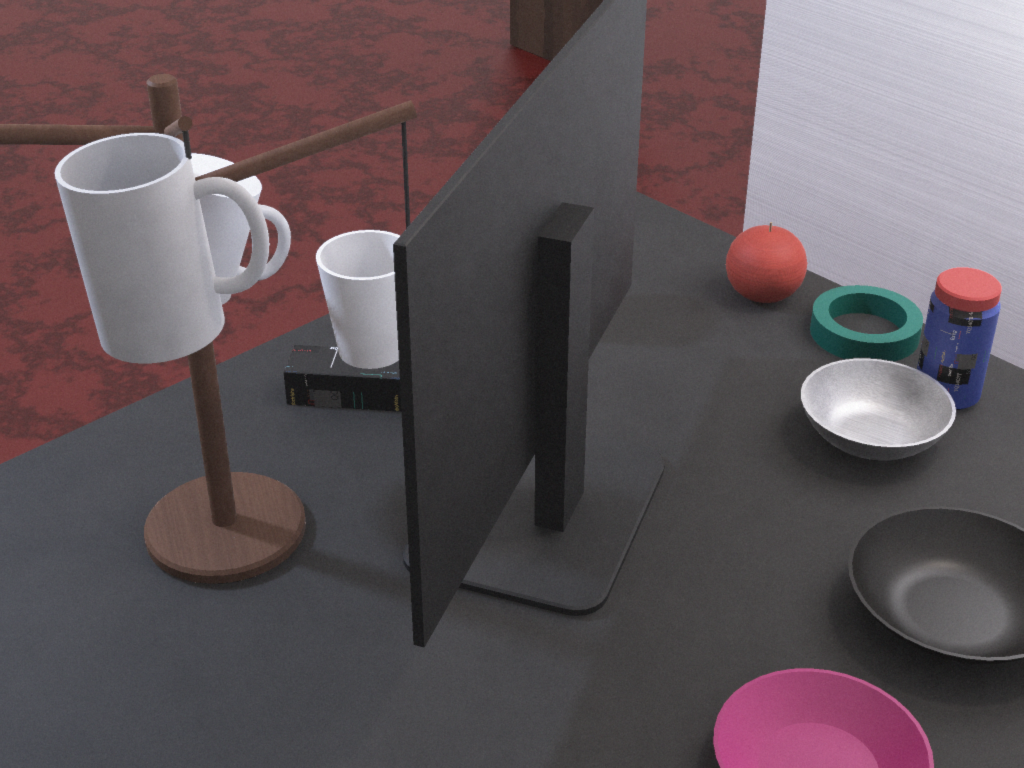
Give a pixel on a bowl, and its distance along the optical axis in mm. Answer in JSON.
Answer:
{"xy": [877, 408], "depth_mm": 1352}

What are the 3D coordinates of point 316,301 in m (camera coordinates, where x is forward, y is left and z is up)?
(2.929, 0.388, 0.164)

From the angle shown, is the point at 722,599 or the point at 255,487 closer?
the point at 722,599

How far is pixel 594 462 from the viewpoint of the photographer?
127.9 centimetres

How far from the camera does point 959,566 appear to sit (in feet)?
3.860

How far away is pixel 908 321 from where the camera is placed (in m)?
1.440

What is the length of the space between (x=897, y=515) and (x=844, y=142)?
752mm

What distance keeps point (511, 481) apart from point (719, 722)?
0.784 feet

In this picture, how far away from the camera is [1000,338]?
175.5cm

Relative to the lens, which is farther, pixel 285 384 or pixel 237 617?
pixel 285 384

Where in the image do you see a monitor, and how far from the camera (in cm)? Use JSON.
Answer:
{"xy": [525, 343], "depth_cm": 108.5}

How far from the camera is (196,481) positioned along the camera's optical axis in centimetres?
125.1

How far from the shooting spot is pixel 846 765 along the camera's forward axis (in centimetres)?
101.3

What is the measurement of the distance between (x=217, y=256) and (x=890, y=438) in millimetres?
611

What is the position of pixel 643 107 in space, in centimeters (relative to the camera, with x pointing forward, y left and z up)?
(368.5, -32.8, 68.9)

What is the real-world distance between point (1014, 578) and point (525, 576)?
383 mm

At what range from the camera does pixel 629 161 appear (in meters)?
1.282

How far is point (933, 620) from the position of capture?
1.129 meters

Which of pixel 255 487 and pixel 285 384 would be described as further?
pixel 285 384
